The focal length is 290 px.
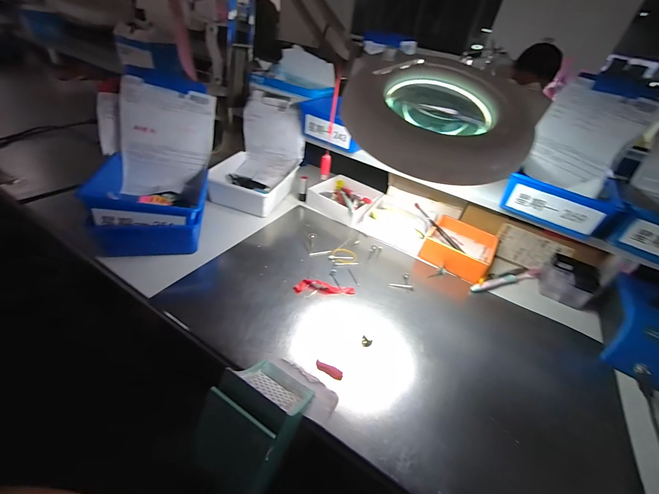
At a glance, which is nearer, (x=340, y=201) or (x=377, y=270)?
(x=377, y=270)

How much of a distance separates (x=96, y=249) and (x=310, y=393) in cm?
39.8

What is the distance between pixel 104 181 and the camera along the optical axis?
0.46m

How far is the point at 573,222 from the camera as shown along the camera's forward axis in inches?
17.38

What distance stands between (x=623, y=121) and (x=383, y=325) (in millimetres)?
516

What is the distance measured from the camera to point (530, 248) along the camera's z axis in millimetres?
574

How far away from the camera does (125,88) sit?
19.48 inches

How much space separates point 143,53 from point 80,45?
61.5 centimetres

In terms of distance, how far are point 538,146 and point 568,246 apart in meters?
0.20

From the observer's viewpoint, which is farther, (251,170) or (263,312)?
(251,170)

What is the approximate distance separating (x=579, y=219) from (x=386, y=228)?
12.03 inches

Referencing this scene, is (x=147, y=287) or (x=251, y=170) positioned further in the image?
(x=251, y=170)

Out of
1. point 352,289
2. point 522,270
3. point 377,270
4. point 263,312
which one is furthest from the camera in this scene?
point 522,270

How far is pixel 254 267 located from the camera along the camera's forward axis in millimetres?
491

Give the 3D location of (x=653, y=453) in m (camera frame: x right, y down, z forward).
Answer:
(0.373, 0.238, 0.334)

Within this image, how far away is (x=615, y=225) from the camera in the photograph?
42.1 centimetres

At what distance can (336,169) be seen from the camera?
731mm

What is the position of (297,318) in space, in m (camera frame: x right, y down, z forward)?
(-0.047, 0.105, 0.425)

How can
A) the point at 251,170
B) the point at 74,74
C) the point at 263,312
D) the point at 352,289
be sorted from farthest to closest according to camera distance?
the point at 74,74 > the point at 251,170 > the point at 352,289 > the point at 263,312

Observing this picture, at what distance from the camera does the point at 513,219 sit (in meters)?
0.54

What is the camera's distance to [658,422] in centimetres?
35.8

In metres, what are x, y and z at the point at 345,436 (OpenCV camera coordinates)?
(0.017, 0.204, 0.313)

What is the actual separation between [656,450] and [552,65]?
1481 millimetres
